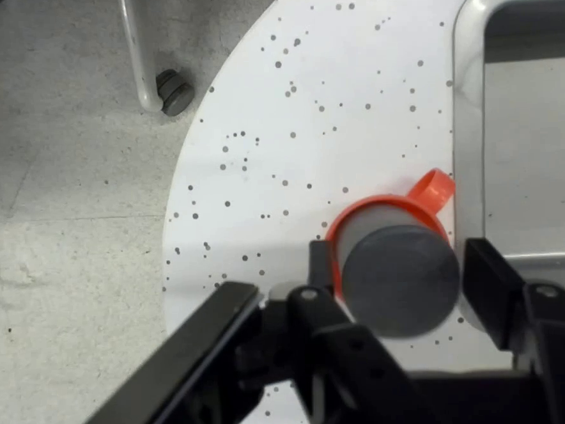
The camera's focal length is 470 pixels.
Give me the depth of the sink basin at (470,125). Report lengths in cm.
22.6 cm or so.

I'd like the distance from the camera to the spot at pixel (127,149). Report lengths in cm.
About 84.5 cm.

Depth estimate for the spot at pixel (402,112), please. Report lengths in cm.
The depth is 23.5 cm.

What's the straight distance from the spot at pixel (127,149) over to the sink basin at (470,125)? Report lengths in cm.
Best guess: 72.0 cm.

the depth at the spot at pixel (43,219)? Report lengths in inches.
It's about 35.1 in away.

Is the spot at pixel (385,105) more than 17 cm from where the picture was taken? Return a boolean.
true

